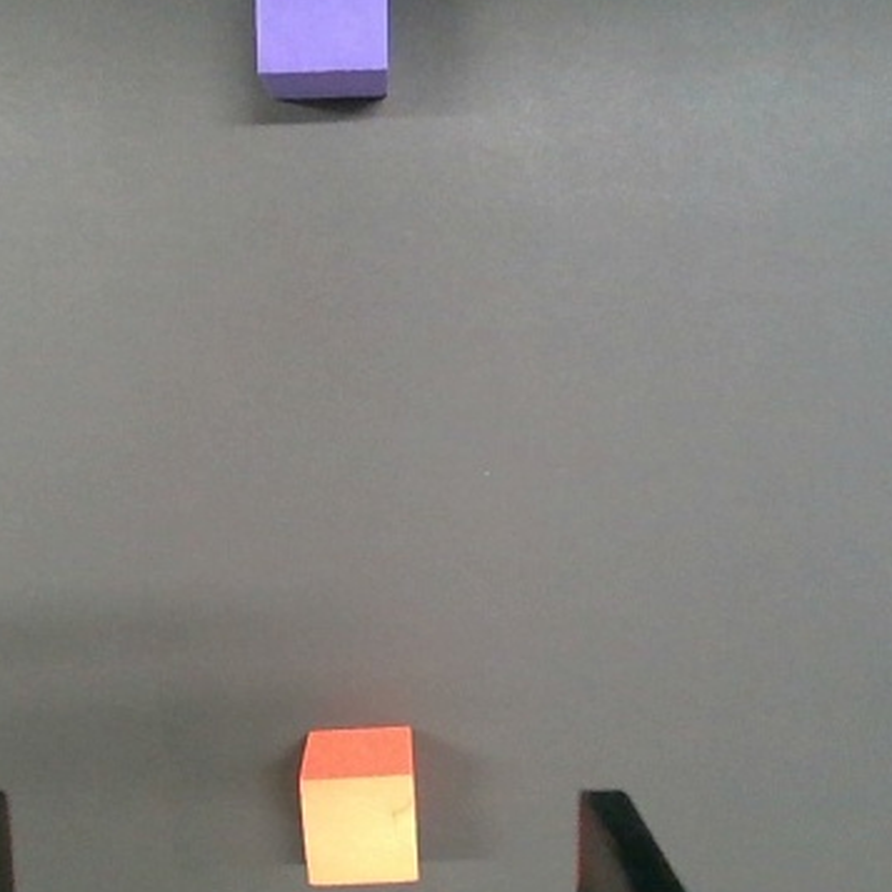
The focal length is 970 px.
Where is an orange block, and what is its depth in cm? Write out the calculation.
Location: (358, 778)
Endpoints: (354, 731), (362, 883)
Apparent size = √((362 − 354)² + (883 − 731)²) = 152 px
True size ≈ 8.1 cm
Distance = focal length × true size / apparent size = 970 × 8.1 / 152 = 51.7 cm
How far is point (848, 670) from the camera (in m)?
0.541
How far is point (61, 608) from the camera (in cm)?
56.4
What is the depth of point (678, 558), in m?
0.535
